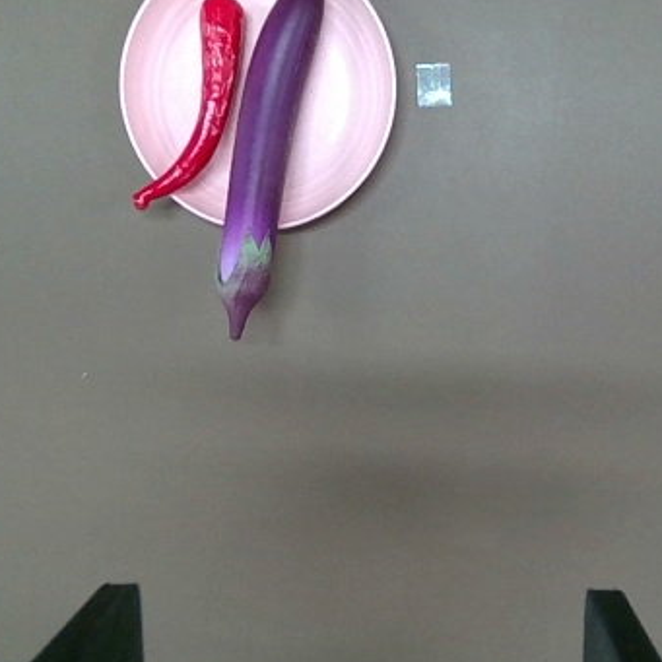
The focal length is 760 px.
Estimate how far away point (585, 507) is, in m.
0.574
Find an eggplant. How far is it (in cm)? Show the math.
Location: (284, 47)
Edges: (233, 150), (286, 161)
Apparent size = √((286 − 233)² + (161 − 150)²) = 54 px
True size ≈ 3.6 cm
Distance from the camera = focal length × true size ÷ apparent size = 760 × 3.6 ÷ 54 = 50.7 cm
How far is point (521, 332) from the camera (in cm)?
56.0
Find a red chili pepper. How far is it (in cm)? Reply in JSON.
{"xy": [220, 10], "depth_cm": 51.9}
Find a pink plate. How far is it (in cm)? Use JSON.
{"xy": [344, 121], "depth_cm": 54.1}
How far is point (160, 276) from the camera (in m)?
0.572
